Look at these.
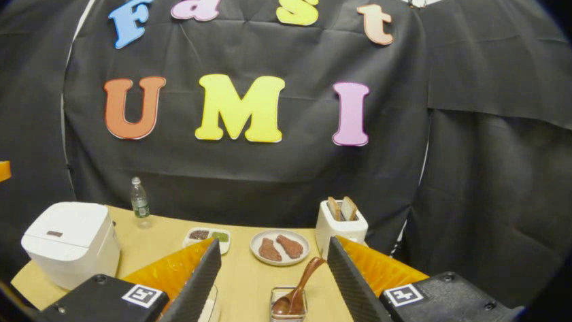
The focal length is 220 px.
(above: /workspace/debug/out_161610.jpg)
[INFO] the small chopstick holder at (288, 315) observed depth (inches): 13.3
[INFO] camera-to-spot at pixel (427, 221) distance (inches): 35.4
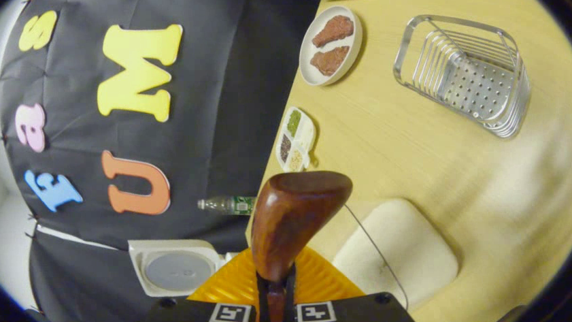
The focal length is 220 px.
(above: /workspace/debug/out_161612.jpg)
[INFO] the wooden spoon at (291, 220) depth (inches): 3.1
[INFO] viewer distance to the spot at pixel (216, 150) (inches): 28.8
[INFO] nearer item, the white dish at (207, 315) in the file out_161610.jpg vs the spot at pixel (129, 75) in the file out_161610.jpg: white dish at (207, 315) in the file out_161610.jpg
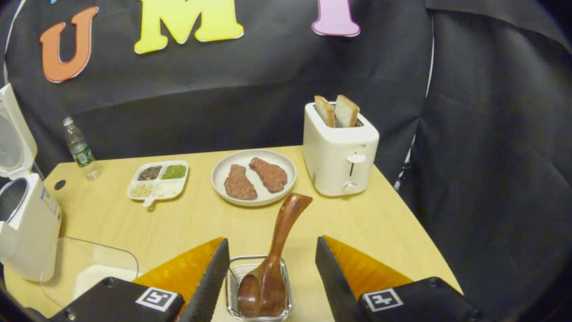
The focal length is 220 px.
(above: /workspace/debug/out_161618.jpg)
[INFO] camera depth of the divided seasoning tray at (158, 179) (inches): 19.5
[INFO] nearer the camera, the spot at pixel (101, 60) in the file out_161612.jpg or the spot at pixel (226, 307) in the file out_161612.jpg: spot at pixel (226, 307) in the file out_161612.jpg
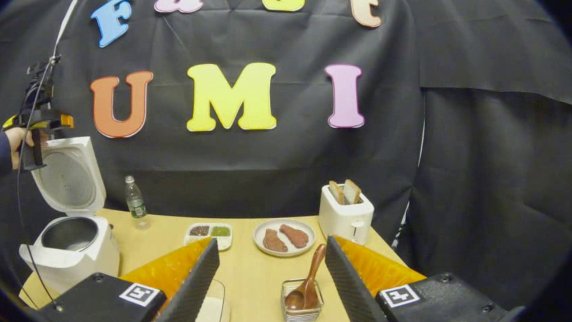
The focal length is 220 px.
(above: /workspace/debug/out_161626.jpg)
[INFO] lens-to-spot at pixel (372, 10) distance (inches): 33.7
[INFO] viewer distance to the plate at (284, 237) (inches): 27.1
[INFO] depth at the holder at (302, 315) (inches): 12.4
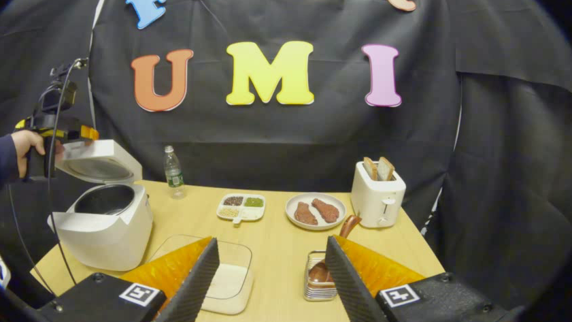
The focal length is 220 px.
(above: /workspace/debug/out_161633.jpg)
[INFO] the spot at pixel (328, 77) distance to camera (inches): 33.4
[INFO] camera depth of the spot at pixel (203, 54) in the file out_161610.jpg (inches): 31.4
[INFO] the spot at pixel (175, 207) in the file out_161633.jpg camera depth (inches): 27.6
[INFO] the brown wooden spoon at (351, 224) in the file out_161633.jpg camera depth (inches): 16.5
